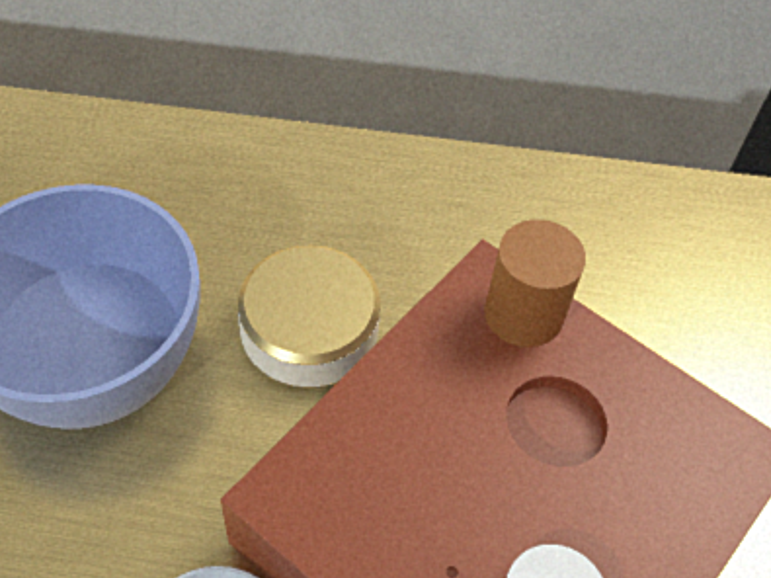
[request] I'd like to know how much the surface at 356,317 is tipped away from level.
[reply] 1 degree
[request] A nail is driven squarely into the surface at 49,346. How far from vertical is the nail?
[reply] 0 degrees
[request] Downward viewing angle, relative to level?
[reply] 55 degrees
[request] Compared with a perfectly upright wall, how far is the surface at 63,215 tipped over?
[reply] 9 degrees
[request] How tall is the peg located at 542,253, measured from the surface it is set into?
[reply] 5.6 cm
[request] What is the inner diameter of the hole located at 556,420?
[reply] 5.2 cm
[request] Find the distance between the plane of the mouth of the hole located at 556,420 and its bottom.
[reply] 1.2 cm
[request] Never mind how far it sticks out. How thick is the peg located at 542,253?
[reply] 4.4 cm
